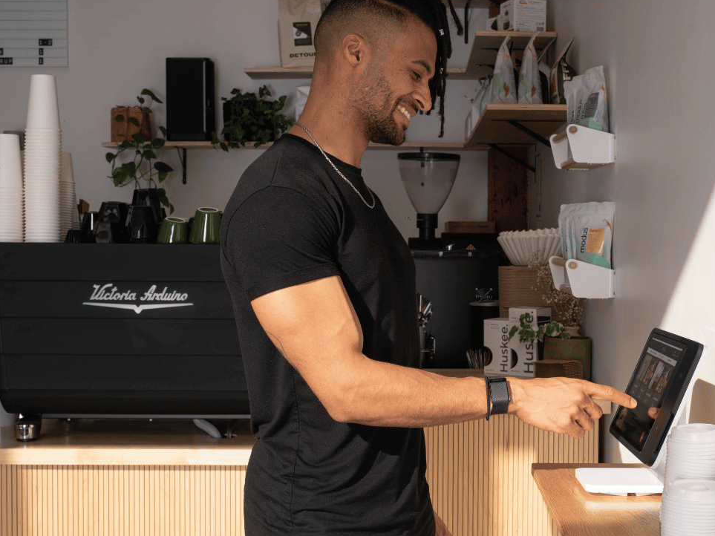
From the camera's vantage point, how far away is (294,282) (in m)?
1.08

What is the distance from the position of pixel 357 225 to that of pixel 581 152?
1.00m

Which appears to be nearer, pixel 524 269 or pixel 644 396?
pixel 644 396

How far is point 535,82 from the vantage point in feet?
8.39

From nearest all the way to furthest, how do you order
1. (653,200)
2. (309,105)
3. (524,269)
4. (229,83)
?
(309,105)
(653,200)
(524,269)
(229,83)

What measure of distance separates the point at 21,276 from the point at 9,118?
3.10m

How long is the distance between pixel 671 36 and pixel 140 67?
11.7 feet

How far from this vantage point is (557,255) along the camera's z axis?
2.41 m

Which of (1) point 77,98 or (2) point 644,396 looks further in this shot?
(1) point 77,98

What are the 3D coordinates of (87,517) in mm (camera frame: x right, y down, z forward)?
(-629, 587, 2092)

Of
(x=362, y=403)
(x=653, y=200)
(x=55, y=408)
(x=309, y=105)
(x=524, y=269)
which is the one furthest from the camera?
(x=524, y=269)

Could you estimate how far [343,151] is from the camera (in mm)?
1319

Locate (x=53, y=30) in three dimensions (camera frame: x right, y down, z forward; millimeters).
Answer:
(-1566, -1238, 4678)

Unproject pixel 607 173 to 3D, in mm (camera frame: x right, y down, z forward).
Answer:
(632, -240, 2117)

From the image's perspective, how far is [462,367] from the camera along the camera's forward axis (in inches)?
101

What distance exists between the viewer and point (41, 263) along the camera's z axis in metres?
1.94

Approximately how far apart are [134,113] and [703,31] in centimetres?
353

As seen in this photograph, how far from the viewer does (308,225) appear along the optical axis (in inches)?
44.0

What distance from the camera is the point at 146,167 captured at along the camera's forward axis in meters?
4.56

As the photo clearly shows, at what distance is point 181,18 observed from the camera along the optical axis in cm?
460

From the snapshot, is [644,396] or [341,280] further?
[644,396]

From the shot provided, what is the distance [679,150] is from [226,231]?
32.9 inches

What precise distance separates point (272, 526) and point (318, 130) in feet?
1.91
